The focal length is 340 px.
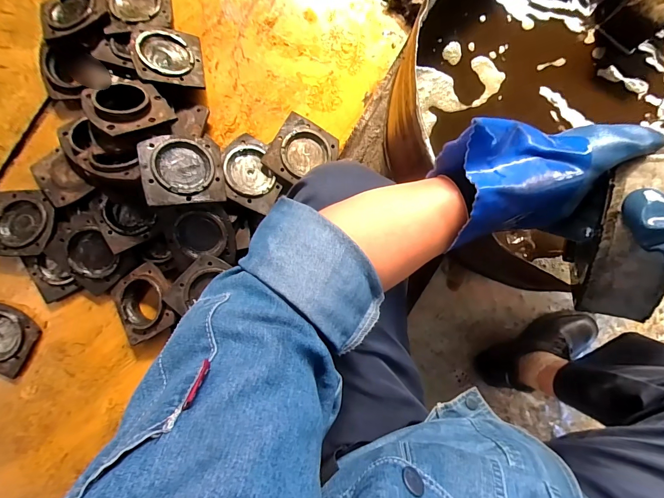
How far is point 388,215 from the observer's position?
27.1cm

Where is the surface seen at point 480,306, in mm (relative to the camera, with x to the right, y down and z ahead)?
(358, 138, 826)

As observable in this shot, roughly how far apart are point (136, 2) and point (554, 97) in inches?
40.69

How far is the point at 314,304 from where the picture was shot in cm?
22.5

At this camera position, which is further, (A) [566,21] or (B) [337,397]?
(A) [566,21]

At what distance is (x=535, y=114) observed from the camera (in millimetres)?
535

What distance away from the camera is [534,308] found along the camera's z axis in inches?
32.08

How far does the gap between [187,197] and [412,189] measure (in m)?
0.622

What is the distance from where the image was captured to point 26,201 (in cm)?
116.0

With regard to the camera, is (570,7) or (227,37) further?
(227,37)

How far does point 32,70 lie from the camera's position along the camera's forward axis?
977mm

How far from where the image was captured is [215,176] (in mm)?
787

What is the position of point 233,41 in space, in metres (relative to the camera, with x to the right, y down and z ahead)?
(-0.263, -0.555, 0.918)

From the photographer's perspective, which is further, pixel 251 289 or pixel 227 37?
pixel 227 37

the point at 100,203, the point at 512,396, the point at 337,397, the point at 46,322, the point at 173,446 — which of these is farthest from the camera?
the point at 46,322

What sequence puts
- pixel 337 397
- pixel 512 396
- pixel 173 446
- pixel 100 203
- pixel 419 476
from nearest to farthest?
pixel 173 446, pixel 419 476, pixel 337 397, pixel 512 396, pixel 100 203

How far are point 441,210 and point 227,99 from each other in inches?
32.27

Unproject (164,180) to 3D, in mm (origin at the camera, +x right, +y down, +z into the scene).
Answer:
(-370, -152, 759)

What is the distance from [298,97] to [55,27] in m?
0.669

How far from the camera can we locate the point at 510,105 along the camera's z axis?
1.766ft

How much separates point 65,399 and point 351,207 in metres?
1.319

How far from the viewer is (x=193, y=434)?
5.55 inches

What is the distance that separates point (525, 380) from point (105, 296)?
1.129 metres
